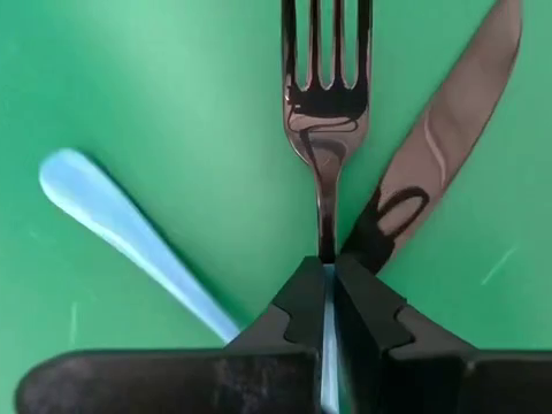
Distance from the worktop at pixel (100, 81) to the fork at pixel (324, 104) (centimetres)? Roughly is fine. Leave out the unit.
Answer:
8
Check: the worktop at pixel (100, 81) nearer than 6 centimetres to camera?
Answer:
no
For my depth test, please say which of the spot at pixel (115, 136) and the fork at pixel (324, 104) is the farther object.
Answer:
spot at pixel (115, 136)
